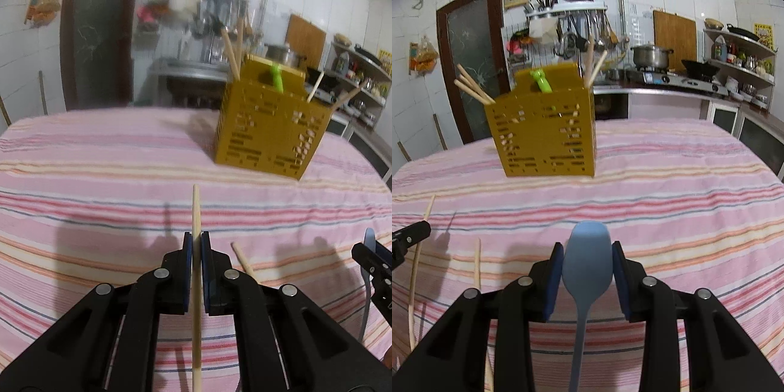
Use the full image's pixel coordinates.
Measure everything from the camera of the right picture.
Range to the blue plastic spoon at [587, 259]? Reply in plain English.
106 millimeters.
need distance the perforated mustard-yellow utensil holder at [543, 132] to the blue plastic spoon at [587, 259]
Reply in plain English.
191 millimeters or so.
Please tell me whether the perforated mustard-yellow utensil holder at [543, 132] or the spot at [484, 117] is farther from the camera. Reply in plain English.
The spot at [484, 117] is further away.
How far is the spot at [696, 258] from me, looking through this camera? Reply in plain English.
157 millimeters or so.
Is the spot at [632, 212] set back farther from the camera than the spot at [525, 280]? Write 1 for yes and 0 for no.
1
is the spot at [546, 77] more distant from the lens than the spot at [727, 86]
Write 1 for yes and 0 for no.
0
